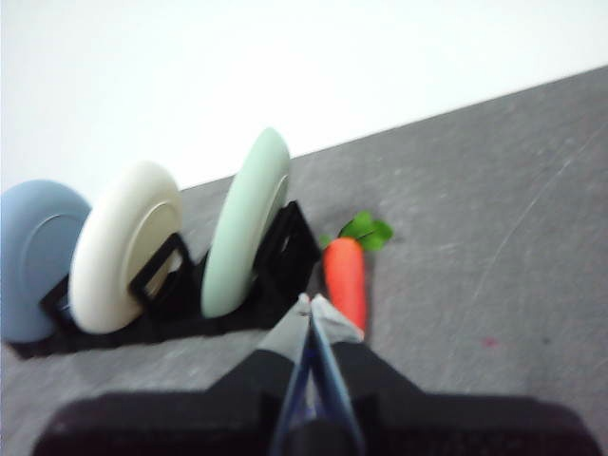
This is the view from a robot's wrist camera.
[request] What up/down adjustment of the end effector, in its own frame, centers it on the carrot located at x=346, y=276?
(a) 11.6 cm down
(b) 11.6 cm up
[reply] (a) 11.6 cm down
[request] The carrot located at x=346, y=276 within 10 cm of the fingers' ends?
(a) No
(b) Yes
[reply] (a) No
